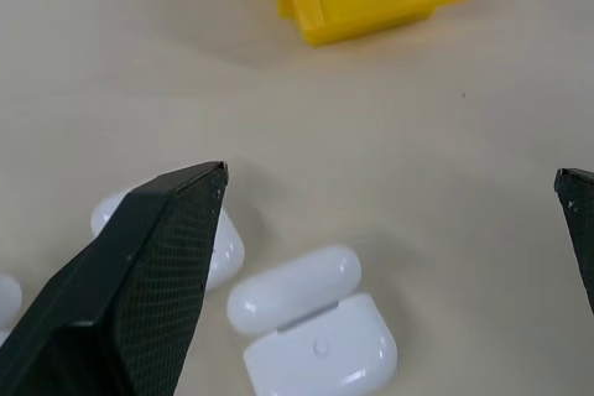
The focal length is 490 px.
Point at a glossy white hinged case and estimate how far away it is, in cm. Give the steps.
Position in the image: (329, 353)
Edge pixels: (247, 366), (378, 310)
Span in pixels = √((378 − 247)² + (366 − 310)²) = 142 px
True span ≈ 5.1 cm
Depth = focal length × true span ÷ span in pixels = 490 × 5.1 ÷ 142 = 17.6 cm
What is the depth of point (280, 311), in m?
0.18
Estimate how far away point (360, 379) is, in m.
0.17
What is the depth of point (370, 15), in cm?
32.6
